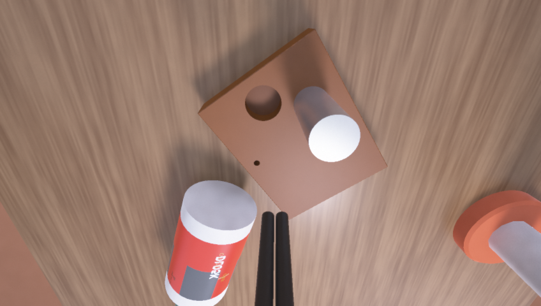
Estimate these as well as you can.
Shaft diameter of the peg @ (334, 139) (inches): 1.0
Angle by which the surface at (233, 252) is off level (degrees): 38
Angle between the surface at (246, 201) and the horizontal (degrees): 90
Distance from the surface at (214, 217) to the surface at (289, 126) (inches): 3.6
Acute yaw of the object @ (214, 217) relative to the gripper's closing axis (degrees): 71
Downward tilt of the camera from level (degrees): 62
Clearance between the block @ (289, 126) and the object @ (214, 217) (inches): 0.6
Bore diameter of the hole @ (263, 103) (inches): 1.0
